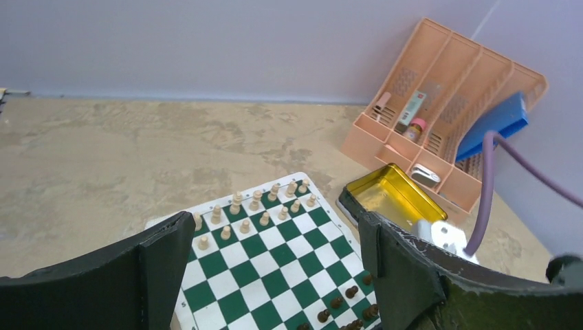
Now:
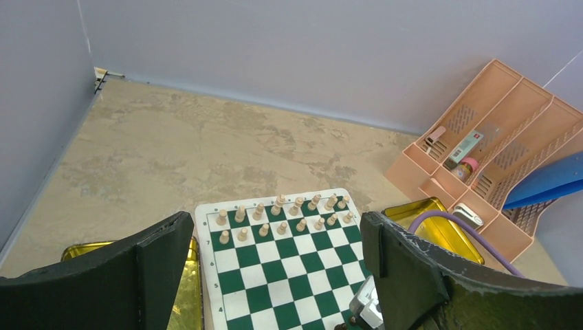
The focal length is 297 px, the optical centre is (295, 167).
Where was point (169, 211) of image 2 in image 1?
[115, 235]
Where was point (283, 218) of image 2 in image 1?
[244, 215]
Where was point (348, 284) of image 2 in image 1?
[323, 269]
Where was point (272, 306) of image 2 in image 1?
[249, 310]
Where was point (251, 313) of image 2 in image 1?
[228, 323]
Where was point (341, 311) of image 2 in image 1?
[321, 297]
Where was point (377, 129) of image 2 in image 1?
[325, 106]
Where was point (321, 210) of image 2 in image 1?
[282, 199]
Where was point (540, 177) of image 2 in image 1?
[482, 125]
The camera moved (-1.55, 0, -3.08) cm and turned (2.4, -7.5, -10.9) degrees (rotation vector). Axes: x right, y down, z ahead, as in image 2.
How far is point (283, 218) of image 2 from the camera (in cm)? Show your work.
Same point in image 1: (244, 215)
Lens distortion: small
Corrected for the turn = (244, 215) rotated by (-2.4, 7.5, 10.9) degrees = (274, 220)
Shift in x = 274 - 283 = -9 px, too small to triangulate
Depth by eye ~ 57.9 cm
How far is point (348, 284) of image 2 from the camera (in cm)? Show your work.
Same point in image 1: (323, 269)
Lens distortion: small
Corrected for the turn = (323, 269) rotated by (-2.4, 7.5, 10.9) degrees = (342, 292)
Shift in y = 292 - 284 = 8 px, too small to triangulate
Depth by eye ~ 53.0 cm
